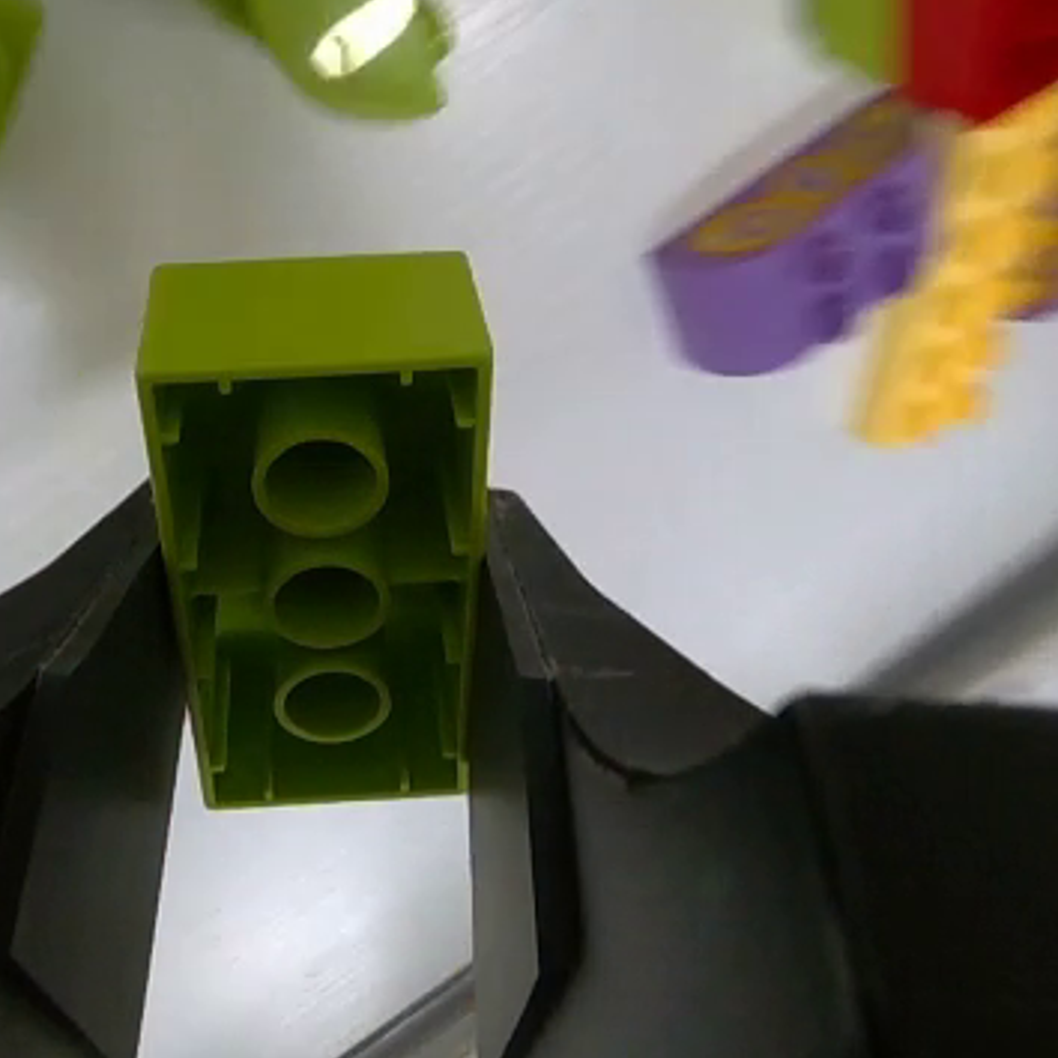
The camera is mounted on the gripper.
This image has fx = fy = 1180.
the small purple brick seen at [772, 279] - width	3.2cm.
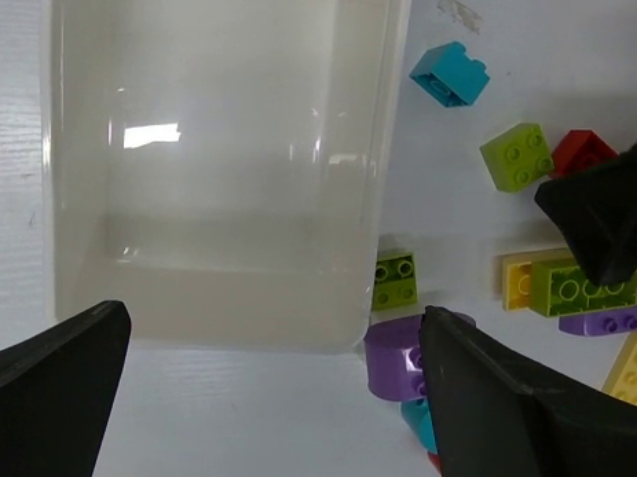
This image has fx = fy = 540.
the small cube seen at [446, 73] - width	3.9cm.
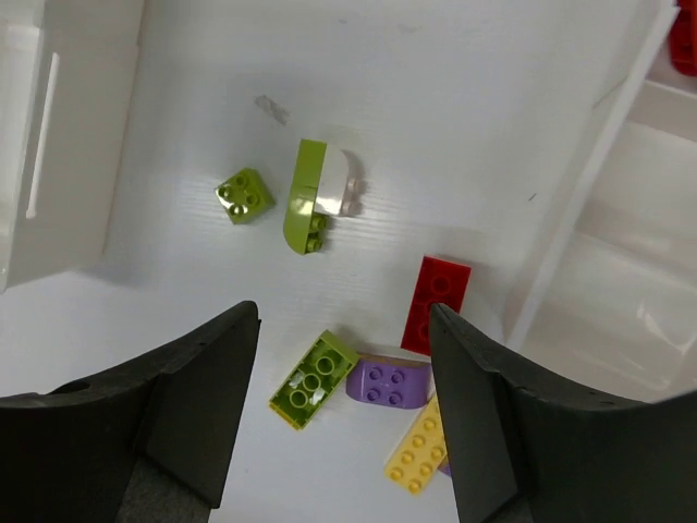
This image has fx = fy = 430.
the lime green two-stud brick seen at [245, 196] - width	3.4cm.
